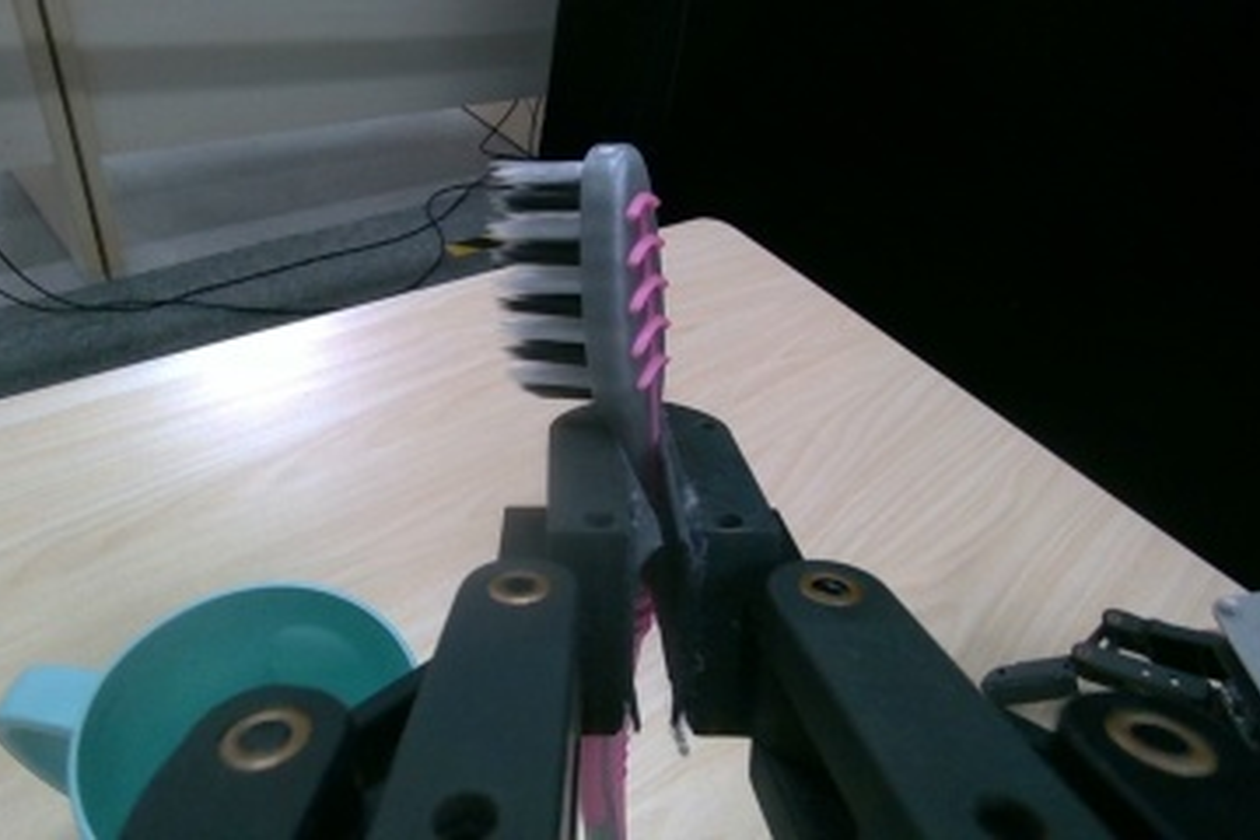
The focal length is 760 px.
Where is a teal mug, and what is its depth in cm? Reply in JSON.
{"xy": [92, 726], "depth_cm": 19.2}
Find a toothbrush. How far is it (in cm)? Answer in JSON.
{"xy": [572, 229], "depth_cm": 9.0}
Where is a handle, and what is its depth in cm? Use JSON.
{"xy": [36, 715], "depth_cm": 19.7}
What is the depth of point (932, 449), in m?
0.509
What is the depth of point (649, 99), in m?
1.506
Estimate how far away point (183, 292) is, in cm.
148.1
